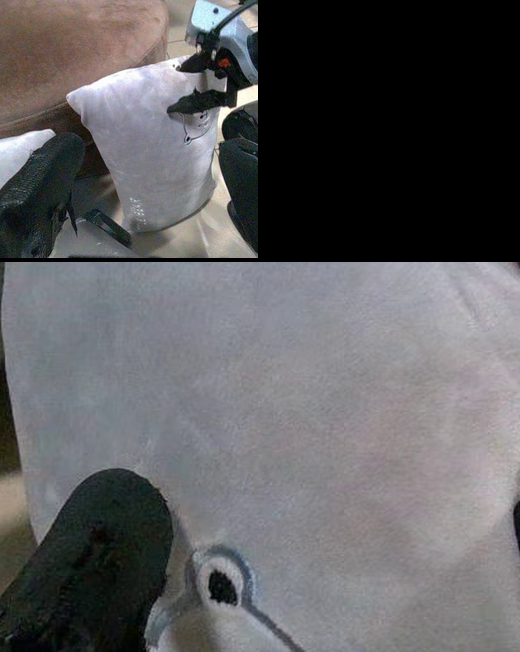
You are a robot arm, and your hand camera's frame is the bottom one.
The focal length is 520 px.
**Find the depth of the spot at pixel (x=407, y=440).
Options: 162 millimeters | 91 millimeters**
91 millimeters

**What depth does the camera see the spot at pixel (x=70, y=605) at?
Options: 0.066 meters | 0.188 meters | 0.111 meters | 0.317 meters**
0.066 meters

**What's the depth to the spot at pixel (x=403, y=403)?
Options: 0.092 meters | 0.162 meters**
0.092 meters

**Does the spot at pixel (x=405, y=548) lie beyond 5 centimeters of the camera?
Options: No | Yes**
Yes

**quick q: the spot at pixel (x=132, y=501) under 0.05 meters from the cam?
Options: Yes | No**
No

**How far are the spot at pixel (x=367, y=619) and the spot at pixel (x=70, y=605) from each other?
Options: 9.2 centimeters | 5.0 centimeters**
5.0 centimeters

